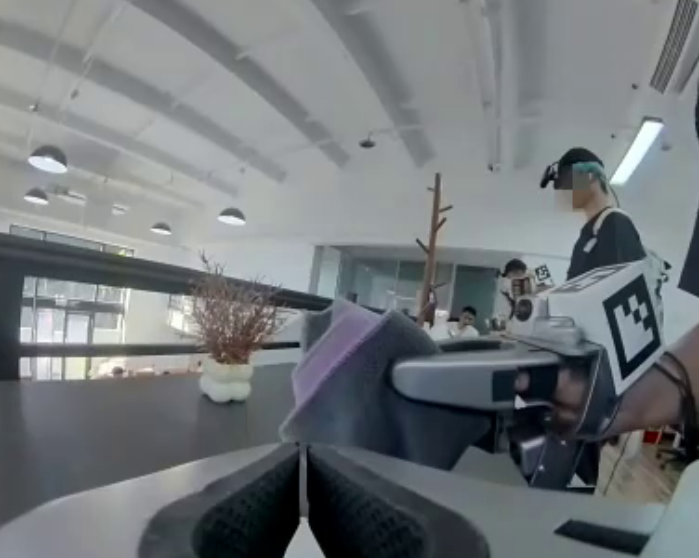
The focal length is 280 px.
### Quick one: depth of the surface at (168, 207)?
611.8 cm

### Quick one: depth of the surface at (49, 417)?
23.0 cm

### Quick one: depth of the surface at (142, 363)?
553.7 cm

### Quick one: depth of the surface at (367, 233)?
501.2 cm

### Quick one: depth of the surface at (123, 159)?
439.0 cm

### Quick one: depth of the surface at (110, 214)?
491.3 cm

